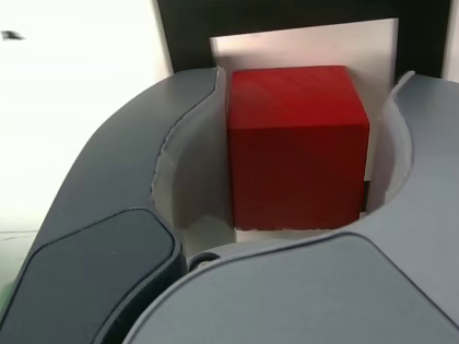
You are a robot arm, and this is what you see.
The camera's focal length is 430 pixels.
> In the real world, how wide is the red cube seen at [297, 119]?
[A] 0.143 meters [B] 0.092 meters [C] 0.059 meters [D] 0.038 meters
[D]
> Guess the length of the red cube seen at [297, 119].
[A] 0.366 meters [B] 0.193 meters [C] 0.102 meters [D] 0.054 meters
[D]
